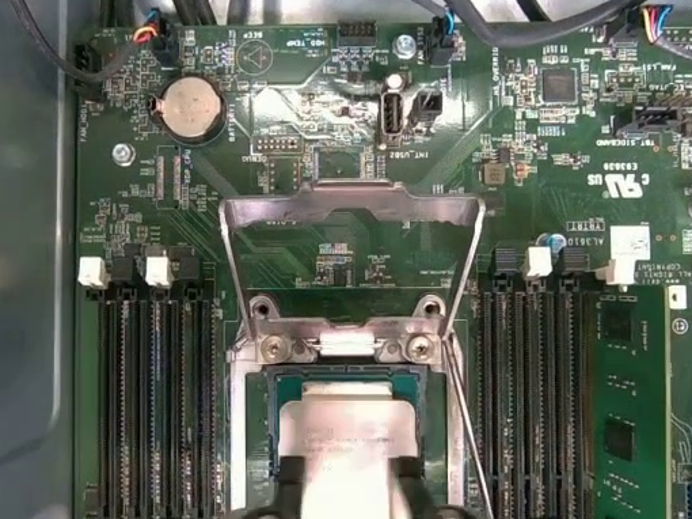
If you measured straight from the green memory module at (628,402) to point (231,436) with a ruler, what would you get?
121 millimeters.

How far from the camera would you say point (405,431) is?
164 millimeters.

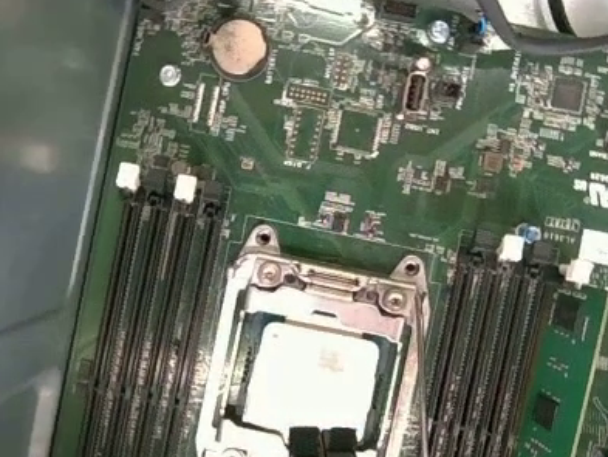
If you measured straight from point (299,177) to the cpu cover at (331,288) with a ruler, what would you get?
43 millimeters.

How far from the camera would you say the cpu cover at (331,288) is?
223 millimeters.

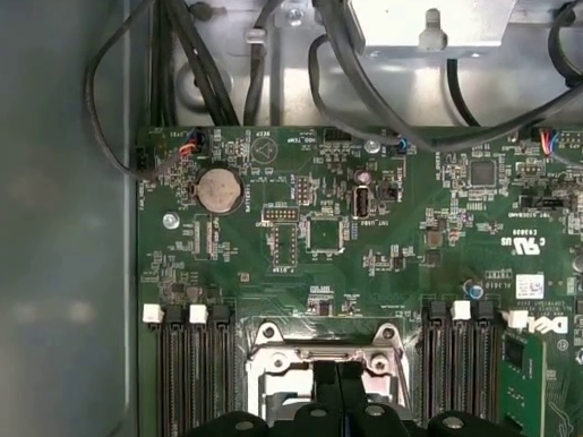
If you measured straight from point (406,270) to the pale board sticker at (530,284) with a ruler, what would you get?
58 millimeters.

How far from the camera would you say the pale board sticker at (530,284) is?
205 millimeters.

